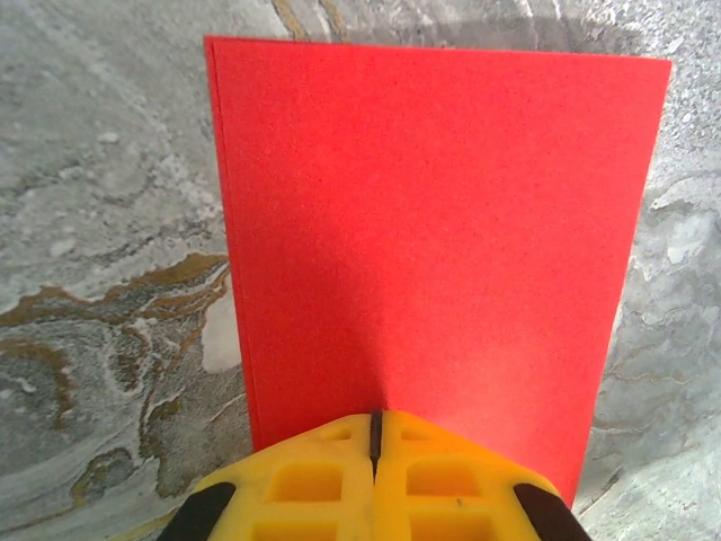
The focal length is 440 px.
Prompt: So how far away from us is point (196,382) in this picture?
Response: around 7.1 centimetres

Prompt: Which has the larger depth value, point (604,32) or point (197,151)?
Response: point (604,32)

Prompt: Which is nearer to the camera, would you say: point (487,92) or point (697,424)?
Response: point (487,92)

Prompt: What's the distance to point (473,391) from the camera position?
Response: around 10.4 centimetres

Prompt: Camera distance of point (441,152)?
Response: around 7.8 centimetres

